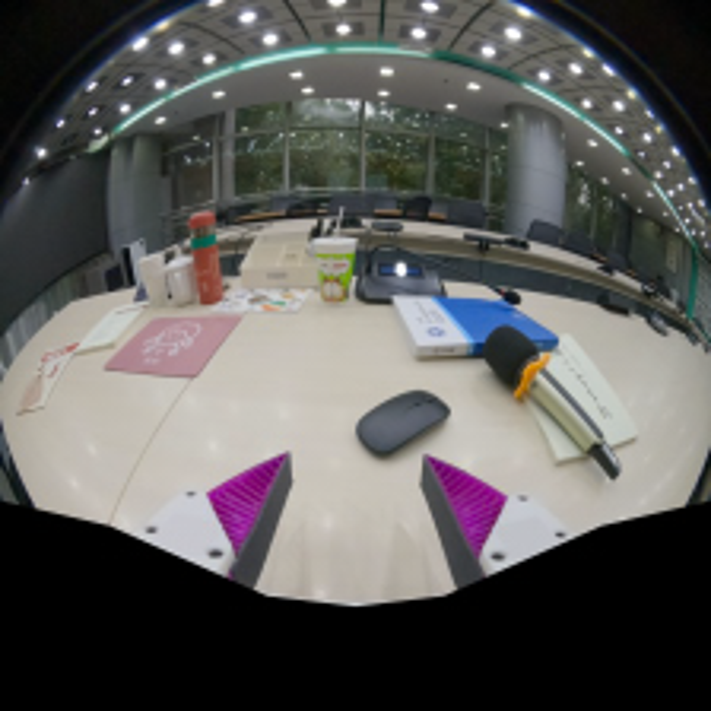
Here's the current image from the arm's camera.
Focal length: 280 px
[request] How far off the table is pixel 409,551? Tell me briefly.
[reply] Its height is 0.0 centimeters.
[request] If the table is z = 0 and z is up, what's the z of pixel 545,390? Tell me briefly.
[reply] It's 4.1 centimeters up.
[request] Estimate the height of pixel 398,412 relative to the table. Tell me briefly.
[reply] Its height is 1.7 centimeters.
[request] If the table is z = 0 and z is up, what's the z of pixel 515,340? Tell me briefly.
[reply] Its height is 7.0 centimeters.
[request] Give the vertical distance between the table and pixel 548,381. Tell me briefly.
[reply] It's 4.8 centimeters up.
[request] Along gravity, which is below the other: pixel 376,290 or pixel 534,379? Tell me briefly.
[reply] It's pixel 376,290.
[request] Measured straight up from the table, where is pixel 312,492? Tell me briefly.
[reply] Its height is 0.0 centimeters.
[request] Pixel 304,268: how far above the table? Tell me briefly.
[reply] It's 5.2 centimeters up.
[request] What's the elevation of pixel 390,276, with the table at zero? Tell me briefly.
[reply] Its height is 4.4 centimeters.
